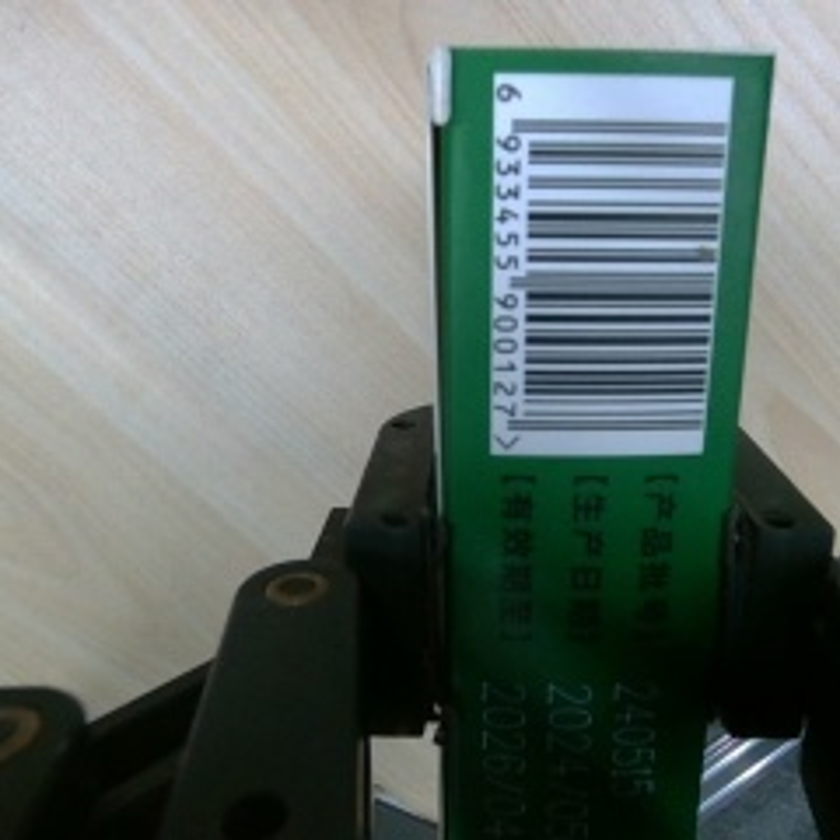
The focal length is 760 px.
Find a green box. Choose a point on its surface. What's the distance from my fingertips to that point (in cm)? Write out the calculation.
Where the fingertips would meet: pixel (549, 463), depth ≈ 11.2 cm
Green box: pixel (596, 145), depth ≈ 6.6 cm
Forward = object depth − fingertip depth = 6.6 − 11.2 = -4.6 cm
Right of the fingertips ≈ 0.1 cm
Down from the fingertips ≈ -3.0 cm
Distance = √(forward² + right² + down²) = √((-4.6)² + 0.1² + (-3.0)²) = 5.5 cm
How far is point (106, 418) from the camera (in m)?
0.22
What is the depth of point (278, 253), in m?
0.21
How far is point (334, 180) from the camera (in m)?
0.20
